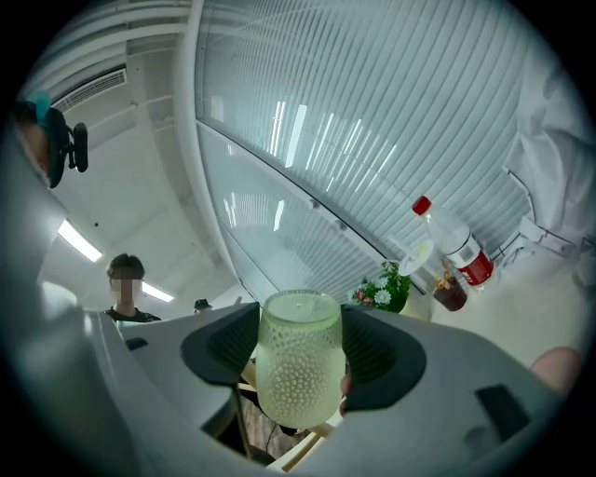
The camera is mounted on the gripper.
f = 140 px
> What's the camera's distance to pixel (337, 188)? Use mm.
392
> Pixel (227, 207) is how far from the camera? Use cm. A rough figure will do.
115
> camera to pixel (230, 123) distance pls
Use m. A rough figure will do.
0.56
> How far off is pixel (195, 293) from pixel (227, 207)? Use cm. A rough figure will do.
379
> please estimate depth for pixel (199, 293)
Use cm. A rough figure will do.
339
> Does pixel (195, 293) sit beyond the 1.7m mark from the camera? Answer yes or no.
Yes
